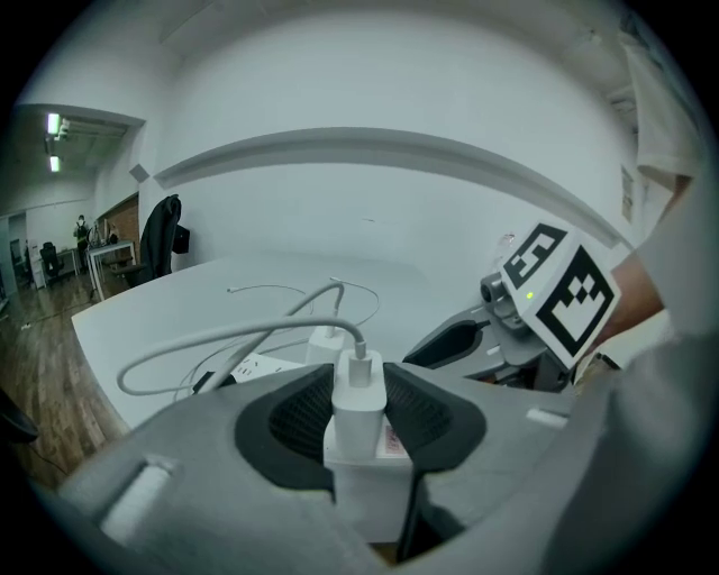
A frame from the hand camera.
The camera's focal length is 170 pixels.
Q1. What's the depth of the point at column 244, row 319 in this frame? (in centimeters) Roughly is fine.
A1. 30 cm

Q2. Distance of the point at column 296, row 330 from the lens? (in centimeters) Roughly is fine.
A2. 29 cm

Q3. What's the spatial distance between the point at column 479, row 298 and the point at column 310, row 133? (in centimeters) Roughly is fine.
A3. 154 cm

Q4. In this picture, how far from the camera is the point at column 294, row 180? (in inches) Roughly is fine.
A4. 39 in

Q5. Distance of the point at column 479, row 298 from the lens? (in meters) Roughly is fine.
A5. 1.06 m

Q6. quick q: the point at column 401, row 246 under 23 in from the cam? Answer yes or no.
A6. No

